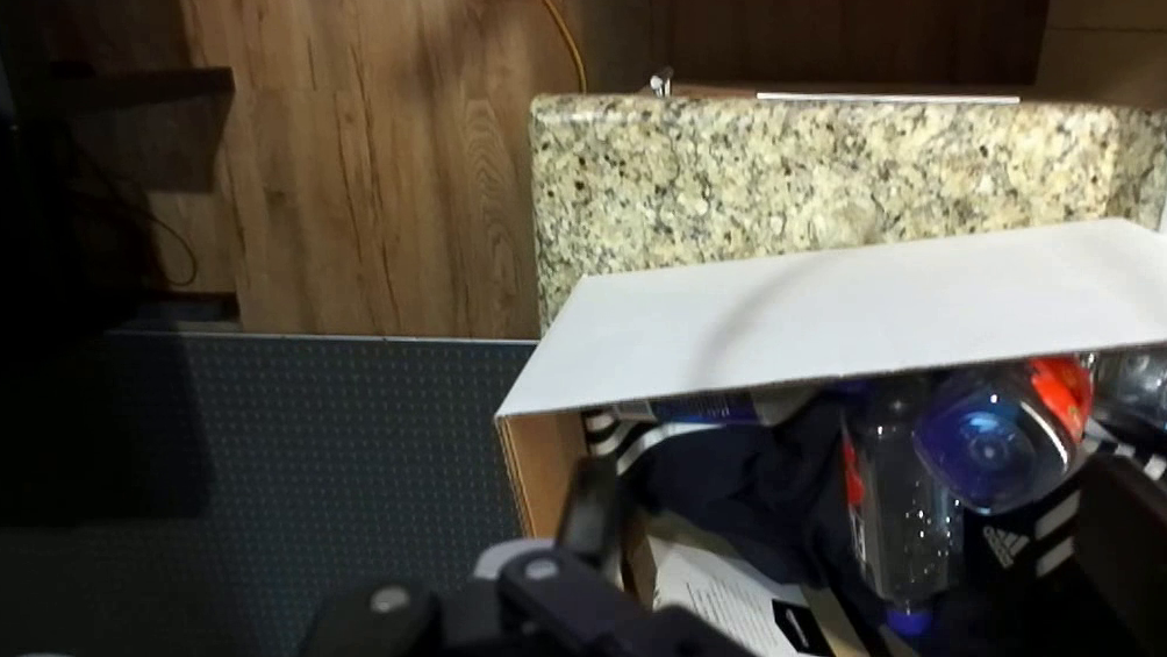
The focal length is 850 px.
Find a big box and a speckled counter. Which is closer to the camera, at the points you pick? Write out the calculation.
Big box: pixel (874, 323), depth ≈ 43.9 cm
Speckled counter: pixel (852, 173), depth ≈ 60.2 cm
Compare the depths: 43.9 < 60.2
Closer: big box
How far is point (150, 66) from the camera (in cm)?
140.2
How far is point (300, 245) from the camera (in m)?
1.508
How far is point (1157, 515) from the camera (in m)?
0.135
